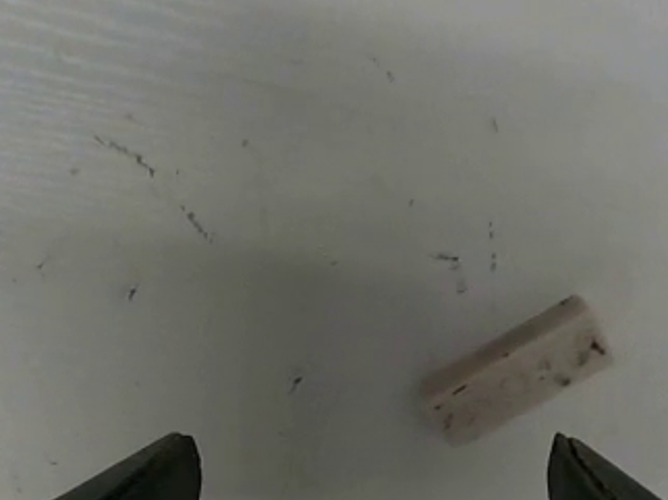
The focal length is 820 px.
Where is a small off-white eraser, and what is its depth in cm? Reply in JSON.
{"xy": [515, 372], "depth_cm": 22.8}
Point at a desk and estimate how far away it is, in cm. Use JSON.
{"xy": [160, 59], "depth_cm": 18.2}
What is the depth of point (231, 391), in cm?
23.0
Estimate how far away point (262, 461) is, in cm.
24.4
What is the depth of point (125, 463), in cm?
12.6
